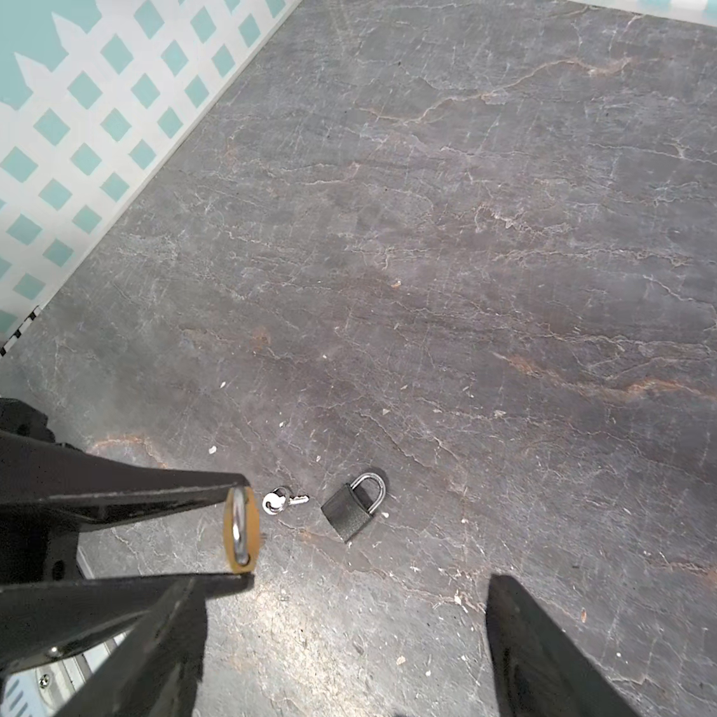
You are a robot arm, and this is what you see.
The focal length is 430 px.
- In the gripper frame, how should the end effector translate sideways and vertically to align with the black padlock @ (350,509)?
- 7 millimeters right and 150 millimeters down
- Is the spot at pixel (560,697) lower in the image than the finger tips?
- yes
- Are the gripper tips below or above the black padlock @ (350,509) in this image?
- below
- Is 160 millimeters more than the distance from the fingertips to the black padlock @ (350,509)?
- no
